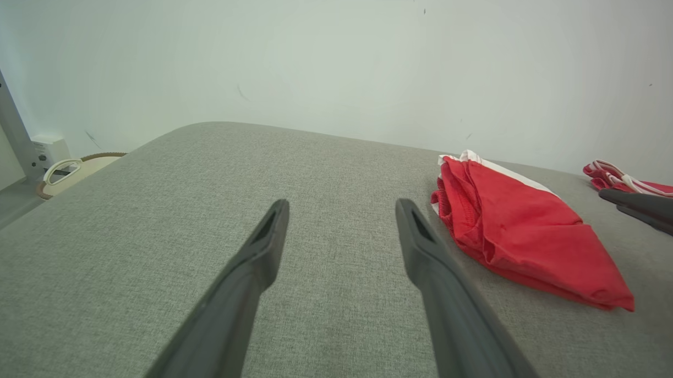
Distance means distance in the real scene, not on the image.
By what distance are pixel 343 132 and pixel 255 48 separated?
0.876 ft

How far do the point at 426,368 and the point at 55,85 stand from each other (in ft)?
3.22

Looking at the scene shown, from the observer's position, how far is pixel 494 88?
0.57 m

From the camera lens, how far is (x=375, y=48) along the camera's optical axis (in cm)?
54.8

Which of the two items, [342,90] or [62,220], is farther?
[342,90]

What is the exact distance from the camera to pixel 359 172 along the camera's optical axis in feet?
1.14

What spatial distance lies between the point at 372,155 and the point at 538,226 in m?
0.23

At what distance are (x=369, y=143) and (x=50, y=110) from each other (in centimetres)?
85.6

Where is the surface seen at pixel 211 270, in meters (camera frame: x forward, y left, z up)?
(0.210, 0.098, -0.064)

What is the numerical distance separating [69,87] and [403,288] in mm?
906

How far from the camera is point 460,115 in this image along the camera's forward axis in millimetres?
601

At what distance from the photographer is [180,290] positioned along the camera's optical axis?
0.19 m

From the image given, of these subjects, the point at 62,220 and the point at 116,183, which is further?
the point at 116,183

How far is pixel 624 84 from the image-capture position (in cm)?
53.8

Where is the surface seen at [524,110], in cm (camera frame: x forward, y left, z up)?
(58.5, -42.3, 17.7)

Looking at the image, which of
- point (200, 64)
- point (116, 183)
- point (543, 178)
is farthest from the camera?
point (200, 64)

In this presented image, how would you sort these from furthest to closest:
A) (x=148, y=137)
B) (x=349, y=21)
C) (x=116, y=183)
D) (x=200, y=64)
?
(x=148, y=137), (x=200, y=64), (x=349, y=21), (x=116, y=183)

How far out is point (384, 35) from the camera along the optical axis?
53.6 centimetres

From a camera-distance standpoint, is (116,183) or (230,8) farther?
(230,8)

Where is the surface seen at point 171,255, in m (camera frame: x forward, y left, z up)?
(0.217, 0.134, -0.055)

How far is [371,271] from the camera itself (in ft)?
0.73

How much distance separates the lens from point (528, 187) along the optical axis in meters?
0.28

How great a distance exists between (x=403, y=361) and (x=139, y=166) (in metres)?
0.36
